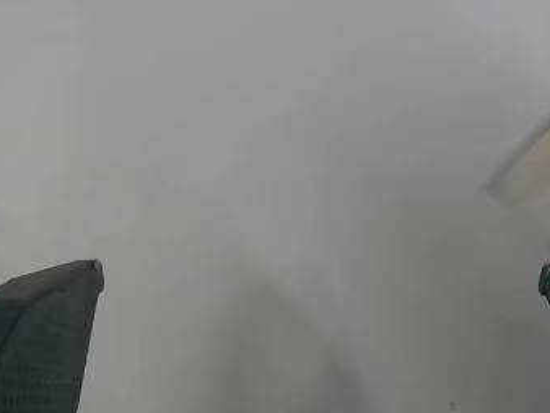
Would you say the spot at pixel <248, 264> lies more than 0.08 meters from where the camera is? Yep
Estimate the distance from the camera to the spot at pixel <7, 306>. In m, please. Approximately 0.072 meters
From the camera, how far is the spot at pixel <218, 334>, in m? Approximately 0.143 meters
